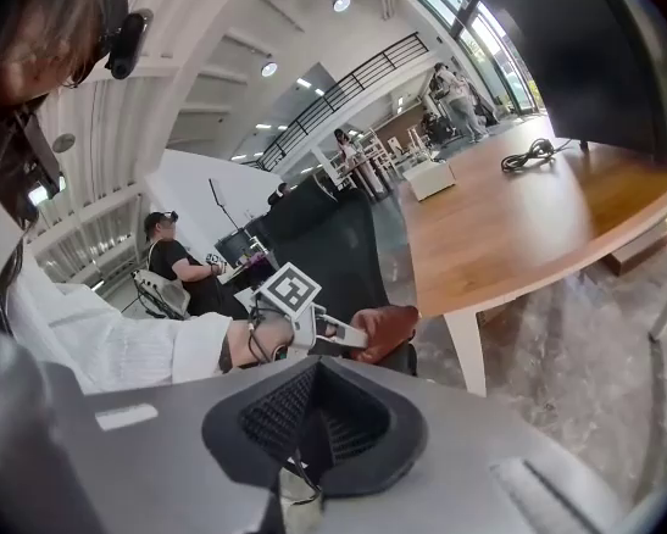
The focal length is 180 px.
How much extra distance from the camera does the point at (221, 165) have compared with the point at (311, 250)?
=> The point at (221, 165) is farther by 111.5 inches.
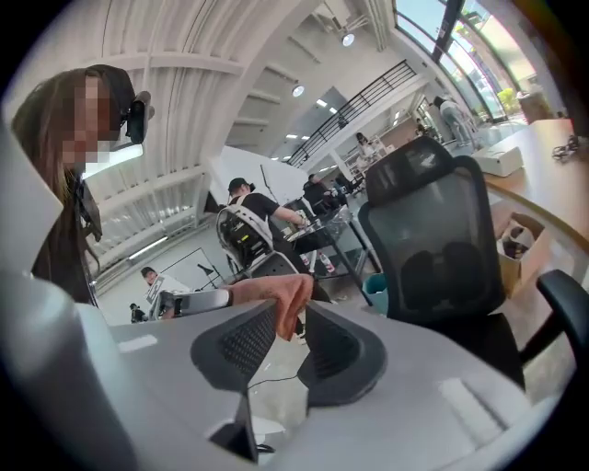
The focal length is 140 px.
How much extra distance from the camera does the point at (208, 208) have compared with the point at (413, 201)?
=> The point at (208, 208) is farther by 132.8 inches.
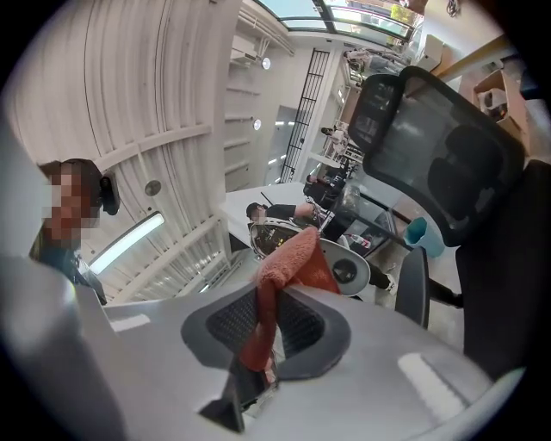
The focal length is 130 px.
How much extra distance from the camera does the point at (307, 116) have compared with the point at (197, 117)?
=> The point at (307, 116) is farther by 149.9 inches.
